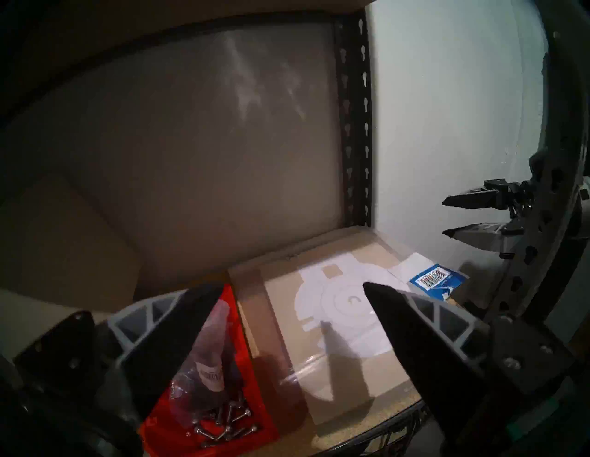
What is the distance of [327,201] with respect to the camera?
43.0 centimetres

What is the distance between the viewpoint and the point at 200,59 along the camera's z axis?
259mm

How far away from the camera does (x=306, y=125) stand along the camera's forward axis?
0.351 meters

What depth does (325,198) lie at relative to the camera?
1.398 feet

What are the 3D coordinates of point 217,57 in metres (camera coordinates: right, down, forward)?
(-0.099, -0.224, 0.265)

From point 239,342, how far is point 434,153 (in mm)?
534

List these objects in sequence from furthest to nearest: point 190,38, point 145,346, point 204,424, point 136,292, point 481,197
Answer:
point 136,292 > point 481,197 > point 190,38 > point 204,424 > point 145,346

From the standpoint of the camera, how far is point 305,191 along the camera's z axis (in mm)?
405

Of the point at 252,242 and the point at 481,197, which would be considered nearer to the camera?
the point at 481,197

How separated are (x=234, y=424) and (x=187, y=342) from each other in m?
0.172

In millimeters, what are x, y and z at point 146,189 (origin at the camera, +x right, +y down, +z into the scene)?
(-215, -55, 310)

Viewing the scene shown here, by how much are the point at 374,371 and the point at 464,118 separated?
1.885 feet

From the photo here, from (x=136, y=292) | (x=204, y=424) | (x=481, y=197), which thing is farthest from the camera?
(x=136, y=292)

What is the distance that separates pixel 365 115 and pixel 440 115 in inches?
8.98

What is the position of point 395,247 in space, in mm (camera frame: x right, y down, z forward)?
(147, 30, 316)

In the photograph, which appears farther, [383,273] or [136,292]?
[136,292]

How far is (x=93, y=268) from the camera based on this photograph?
21.6 cm

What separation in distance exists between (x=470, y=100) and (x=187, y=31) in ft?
1.937

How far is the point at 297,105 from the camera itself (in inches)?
13.04

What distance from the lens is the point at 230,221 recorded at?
1.250 feet

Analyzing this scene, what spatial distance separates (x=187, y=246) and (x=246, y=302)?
0.169 metres

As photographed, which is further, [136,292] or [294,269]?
[136,292]

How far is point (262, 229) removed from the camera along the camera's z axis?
1.347 ft
